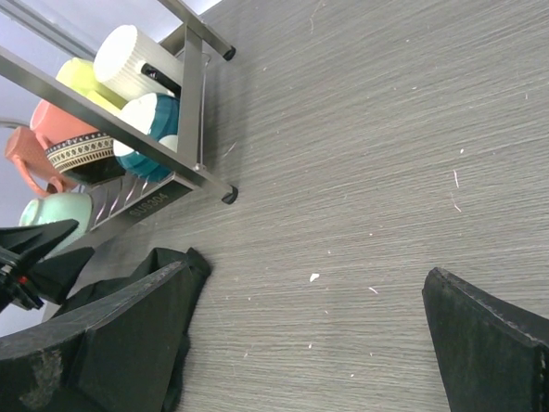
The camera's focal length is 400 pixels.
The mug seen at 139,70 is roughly 10.9cm across.
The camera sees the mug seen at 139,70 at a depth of 49.9cm.
